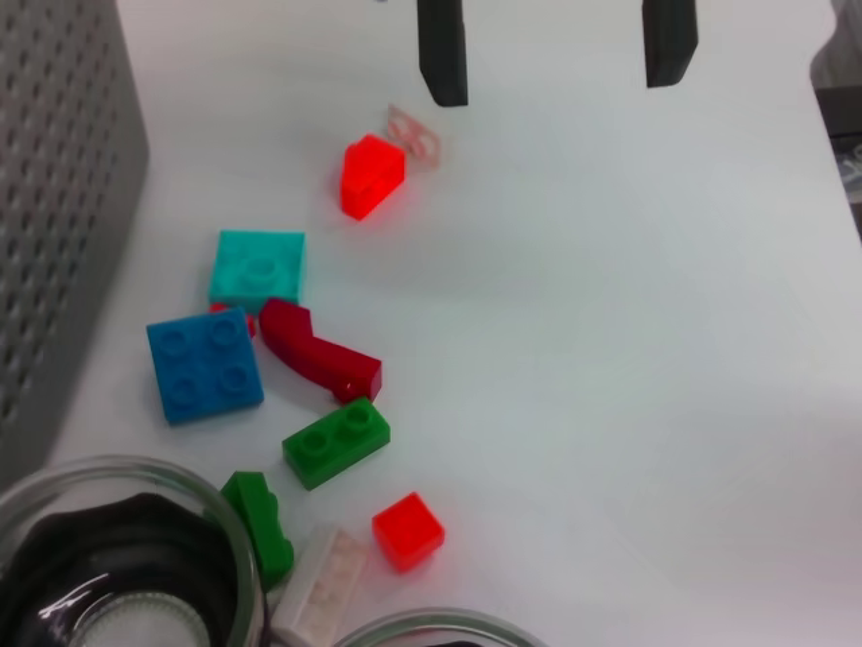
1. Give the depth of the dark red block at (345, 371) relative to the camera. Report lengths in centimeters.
Roughly 26 cm from the viewpoint.
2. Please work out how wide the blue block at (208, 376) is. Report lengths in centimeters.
Roughly 3 cm.
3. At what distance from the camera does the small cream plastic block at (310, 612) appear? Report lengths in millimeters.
Roughly 214 mm from the viewpoint.
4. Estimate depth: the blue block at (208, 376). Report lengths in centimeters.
About 26 cm from the camera.
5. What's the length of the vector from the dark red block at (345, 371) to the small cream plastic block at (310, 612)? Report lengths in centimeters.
About 8 cm, straight-line.
